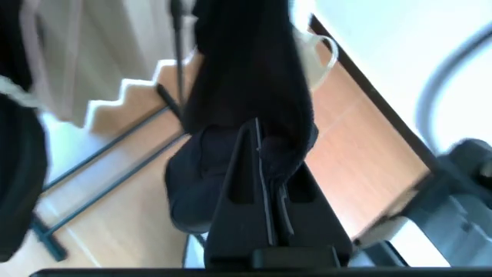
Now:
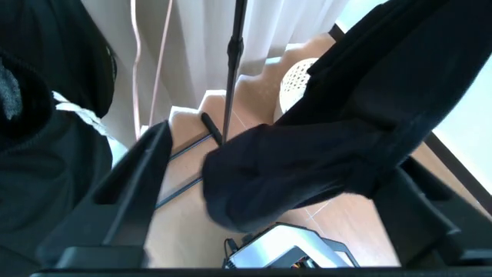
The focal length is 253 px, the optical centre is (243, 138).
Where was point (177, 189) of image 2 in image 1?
[137, 164]
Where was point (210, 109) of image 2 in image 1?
[165, 80]
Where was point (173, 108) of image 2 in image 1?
[124, 80]
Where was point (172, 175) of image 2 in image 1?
[130, 151]
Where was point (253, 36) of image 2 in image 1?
out of view
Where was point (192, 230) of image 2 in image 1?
[156, 205]
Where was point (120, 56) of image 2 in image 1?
[45, 18]
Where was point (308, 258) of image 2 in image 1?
hidden
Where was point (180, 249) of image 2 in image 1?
[145, 224]
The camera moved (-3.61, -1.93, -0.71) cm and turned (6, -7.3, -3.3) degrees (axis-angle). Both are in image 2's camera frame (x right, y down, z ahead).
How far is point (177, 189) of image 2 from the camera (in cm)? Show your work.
In image 1: (137, 164)
Lens distortion: small
Corrected for the turn = (137, 164) rotated by (-6, 7.3, 3.3) degrees = (170, 184)
Disparity in x = 170 - 177 = -7 px, too small to triangulate
Depth by eye ≈ 121.0 cm
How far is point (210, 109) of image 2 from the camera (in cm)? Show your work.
In image 1: (165, 80)
Lens distortion: small
Corrected for the turn = (165, 80) rotated by (-6, 7.3, 3.3) degrees = (203, 105)
Disparity in x = 203 - 210 = -7 px, too small to triangulate
Depth by eye ≈ 135.0 cm
